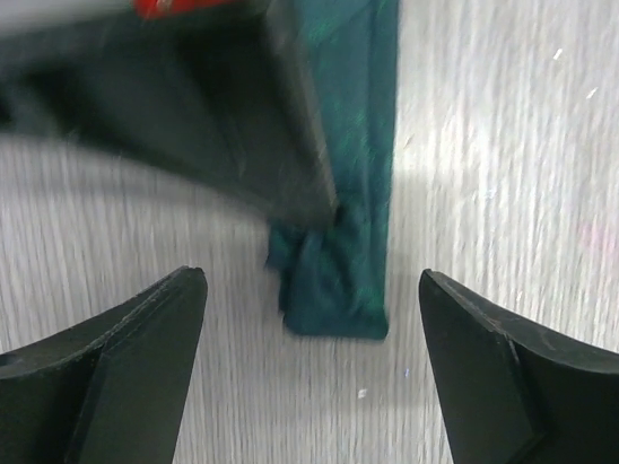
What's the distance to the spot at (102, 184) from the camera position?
16.1 centimetres from the camera.
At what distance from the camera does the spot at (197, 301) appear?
It's about 14.3 centimetres away.
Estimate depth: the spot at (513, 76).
Approximately 15.1 centimetres.
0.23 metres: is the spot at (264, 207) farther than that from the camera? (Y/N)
N.
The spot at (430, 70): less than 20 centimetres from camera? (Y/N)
Y.
